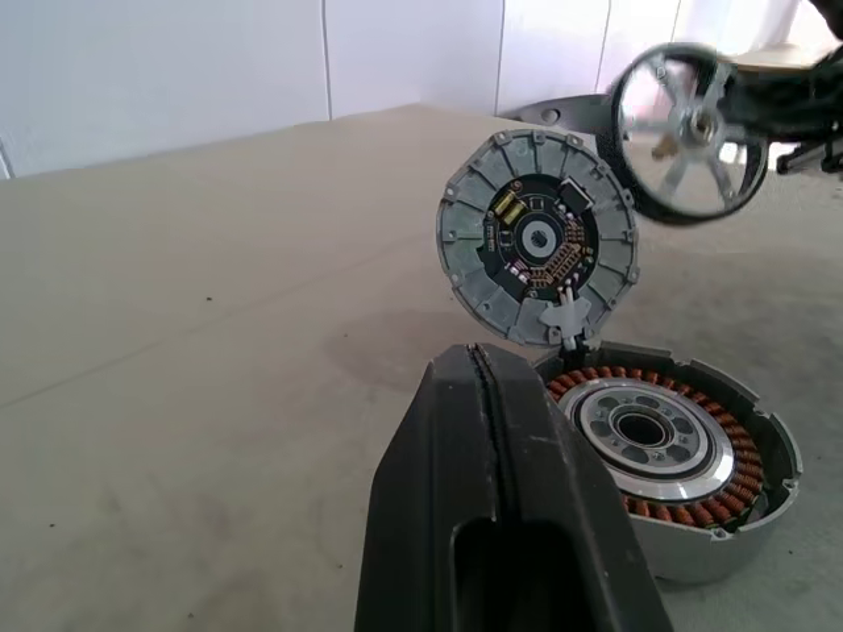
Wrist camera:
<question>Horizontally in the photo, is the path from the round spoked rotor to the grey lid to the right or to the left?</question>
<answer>left</answer>
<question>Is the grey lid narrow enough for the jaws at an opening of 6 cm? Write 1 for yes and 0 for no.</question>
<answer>0</answer>
